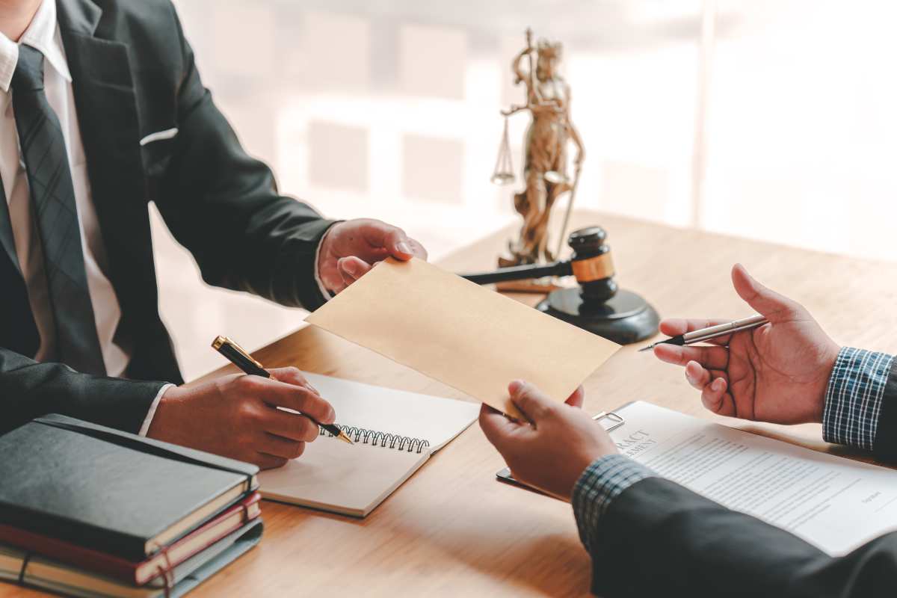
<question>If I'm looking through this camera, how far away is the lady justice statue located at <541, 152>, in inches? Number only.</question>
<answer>65.1</answer>
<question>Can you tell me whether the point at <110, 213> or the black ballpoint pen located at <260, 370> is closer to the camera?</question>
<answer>black ballpoint pen located at <260, 370></answer>
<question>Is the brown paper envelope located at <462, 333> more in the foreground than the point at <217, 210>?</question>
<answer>yes</answer>
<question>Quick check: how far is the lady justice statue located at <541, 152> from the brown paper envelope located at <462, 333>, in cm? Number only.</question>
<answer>40.9</answer>
